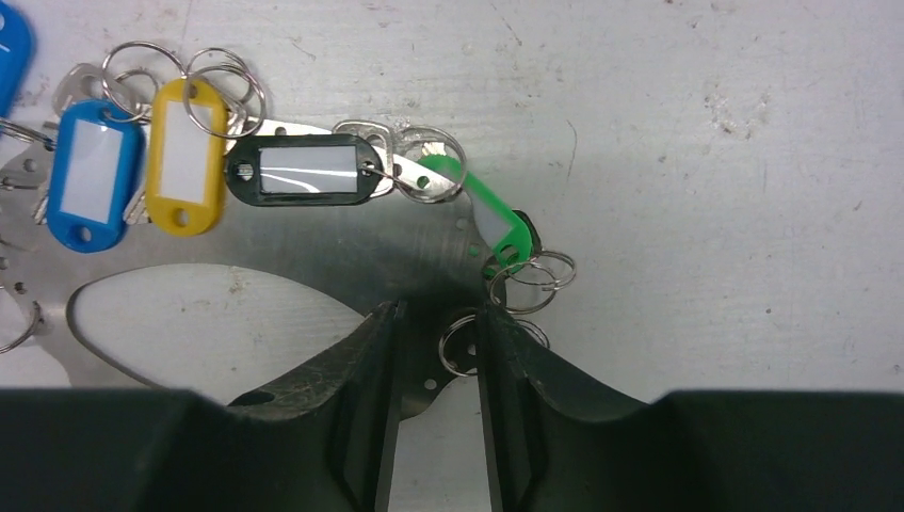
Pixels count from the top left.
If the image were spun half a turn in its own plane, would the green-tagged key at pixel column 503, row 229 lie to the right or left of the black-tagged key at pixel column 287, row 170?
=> left
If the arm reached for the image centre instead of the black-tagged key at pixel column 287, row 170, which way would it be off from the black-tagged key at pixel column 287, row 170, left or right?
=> right
